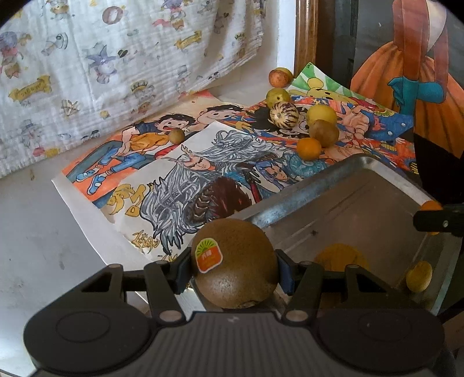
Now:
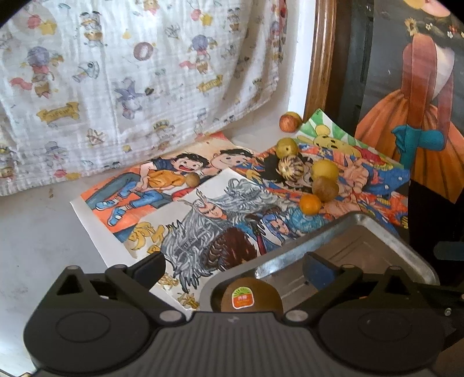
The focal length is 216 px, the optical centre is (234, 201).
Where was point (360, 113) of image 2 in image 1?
[353, 67]
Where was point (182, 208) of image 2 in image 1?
[166, 165]
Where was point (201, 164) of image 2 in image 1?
[187, 122]
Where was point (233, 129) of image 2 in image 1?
[220, 87]
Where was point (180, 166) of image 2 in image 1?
[164, 127]
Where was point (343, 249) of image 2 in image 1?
[352, 194]
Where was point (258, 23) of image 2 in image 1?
out of view
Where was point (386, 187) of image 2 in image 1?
[390, 133]
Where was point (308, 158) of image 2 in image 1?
[302, 108]
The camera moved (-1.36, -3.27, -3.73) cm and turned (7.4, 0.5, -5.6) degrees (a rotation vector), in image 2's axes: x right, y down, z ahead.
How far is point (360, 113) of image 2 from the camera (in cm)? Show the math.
In image 1: (353, 67)
Lens distortion: too large to triangulate
Depth ≈ 75.9 cm
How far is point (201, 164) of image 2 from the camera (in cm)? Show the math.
In image 1: (187, 122)
Lens distortion: too large to triangulate
Depth ≈ 45.7 cm
